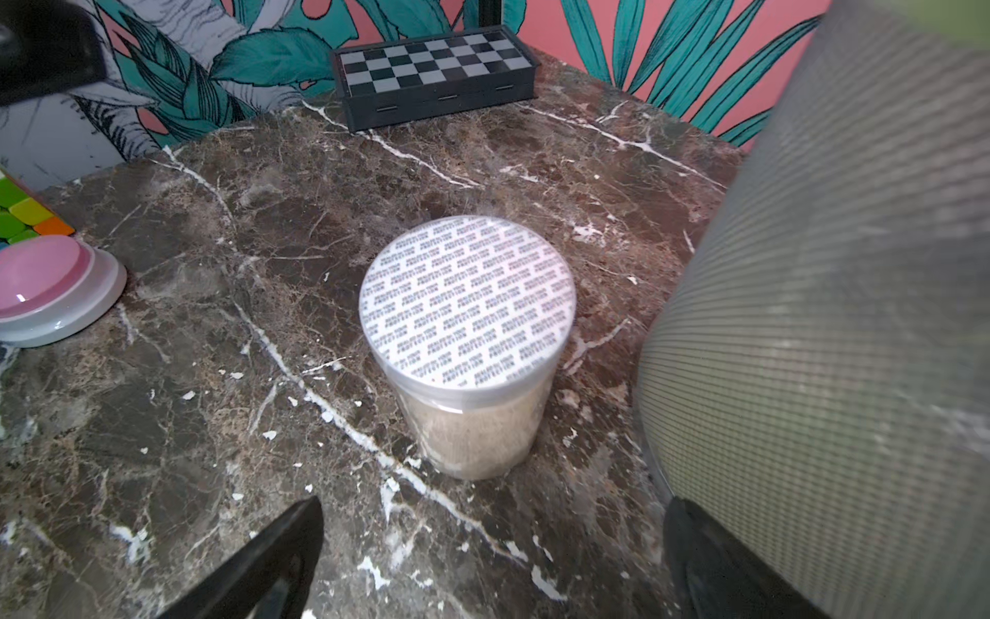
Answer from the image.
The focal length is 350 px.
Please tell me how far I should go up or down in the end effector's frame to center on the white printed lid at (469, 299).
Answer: The up/down offset of the white printed lid at (469, 299) from the tool axis, in the gripper's own frame, is 3.5 cm up.
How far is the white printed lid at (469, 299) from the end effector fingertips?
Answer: The white printed lid at (469, 299) is 6.8 cm away.
